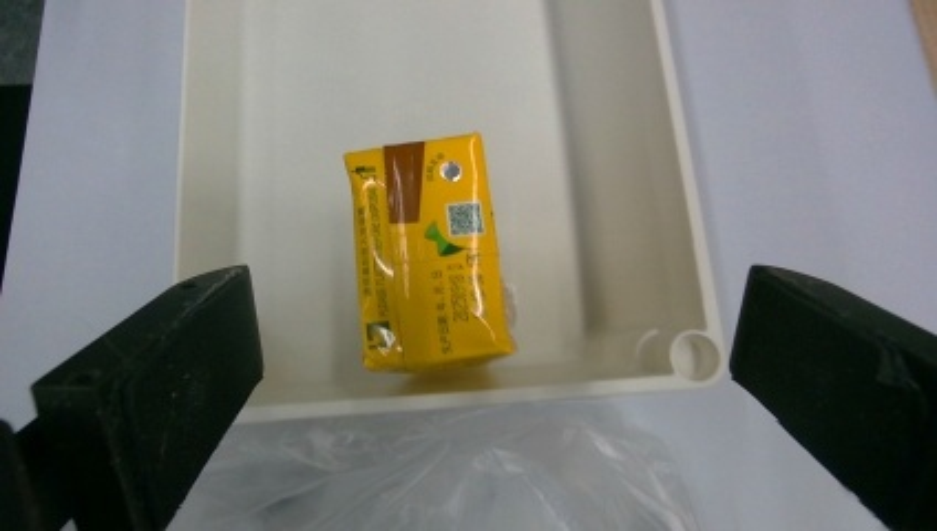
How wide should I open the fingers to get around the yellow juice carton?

0.038m

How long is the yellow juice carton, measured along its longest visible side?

0.062m

